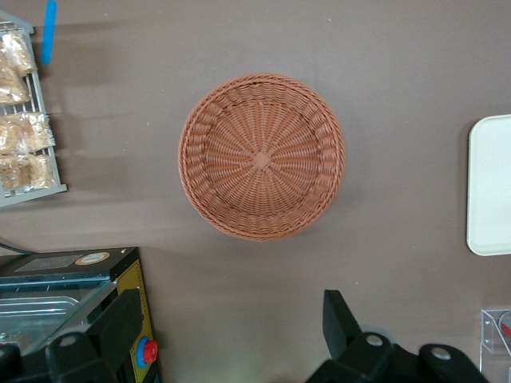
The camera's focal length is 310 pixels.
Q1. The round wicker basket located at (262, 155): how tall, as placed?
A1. 0.058 meters.

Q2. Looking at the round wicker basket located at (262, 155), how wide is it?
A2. 0.287 meters.

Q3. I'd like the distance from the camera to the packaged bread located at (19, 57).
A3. 0.550 meters.

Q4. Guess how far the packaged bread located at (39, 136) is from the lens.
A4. 0.579 meters.

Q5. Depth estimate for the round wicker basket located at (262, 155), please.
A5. 0.580 meters.

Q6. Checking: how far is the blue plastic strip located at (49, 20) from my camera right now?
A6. 0.570 meters.

